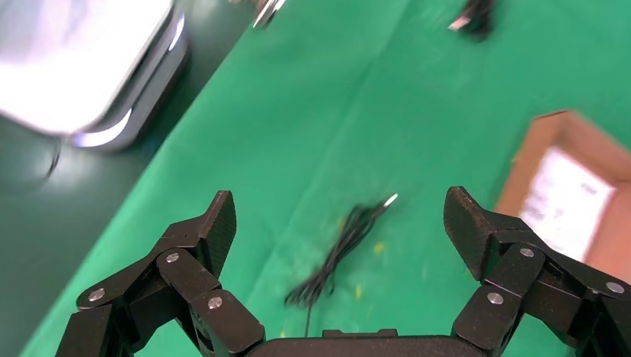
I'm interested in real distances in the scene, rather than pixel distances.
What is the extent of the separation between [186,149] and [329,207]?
0.598 feet

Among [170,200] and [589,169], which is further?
[589,169]

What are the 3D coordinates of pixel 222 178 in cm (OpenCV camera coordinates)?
(-10.7, 0.0, 38.7)

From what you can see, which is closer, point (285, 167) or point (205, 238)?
point (205, 238)

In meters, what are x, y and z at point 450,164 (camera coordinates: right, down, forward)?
(0.189, -0.019, 0.464)

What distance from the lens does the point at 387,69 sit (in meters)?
0.456

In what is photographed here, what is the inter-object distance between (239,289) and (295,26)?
332 millimetres

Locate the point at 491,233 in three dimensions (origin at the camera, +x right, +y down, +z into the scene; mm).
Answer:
(59, 19, 112)

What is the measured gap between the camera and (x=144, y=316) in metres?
0.094

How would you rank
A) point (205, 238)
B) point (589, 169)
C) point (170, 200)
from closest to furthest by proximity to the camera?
point (205, 238)
point (170, 200)
point (589, 169)

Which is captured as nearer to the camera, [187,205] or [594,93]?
[187,205]

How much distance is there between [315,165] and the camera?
0.417m

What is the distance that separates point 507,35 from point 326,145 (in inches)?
13.71

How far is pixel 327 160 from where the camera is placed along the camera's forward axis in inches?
16.60

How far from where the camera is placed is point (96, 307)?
0.273ft

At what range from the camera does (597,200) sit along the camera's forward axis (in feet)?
1.693

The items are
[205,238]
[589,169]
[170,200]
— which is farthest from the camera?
[589,169]

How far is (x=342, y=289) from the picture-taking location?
410 millimetres

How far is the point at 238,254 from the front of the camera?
1.285ft

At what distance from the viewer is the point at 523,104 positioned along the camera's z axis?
50.5 centimetres

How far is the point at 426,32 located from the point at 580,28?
29.6 cm

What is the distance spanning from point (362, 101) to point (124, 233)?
1.058 feet

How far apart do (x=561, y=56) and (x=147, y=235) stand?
0.659 meters
